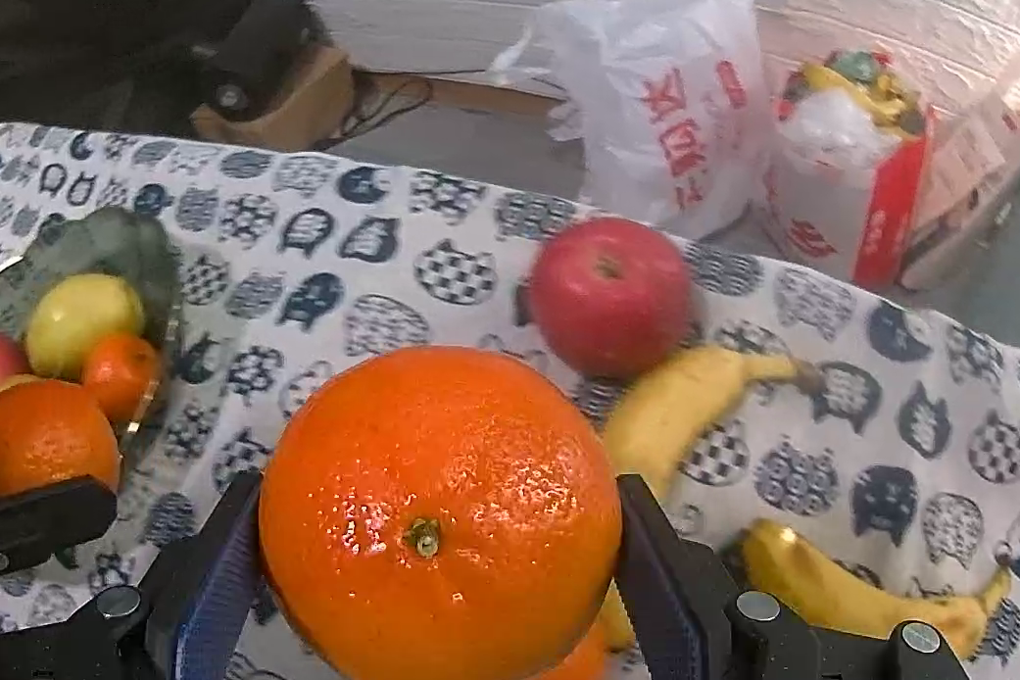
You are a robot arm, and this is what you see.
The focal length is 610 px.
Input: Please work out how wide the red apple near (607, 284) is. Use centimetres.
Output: 7 centimetres
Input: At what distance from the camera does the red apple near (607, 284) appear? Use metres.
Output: 0.23 metres
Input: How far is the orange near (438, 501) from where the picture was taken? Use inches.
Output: 3 inches
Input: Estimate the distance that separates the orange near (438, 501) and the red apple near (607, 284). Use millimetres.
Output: 167 millimetres
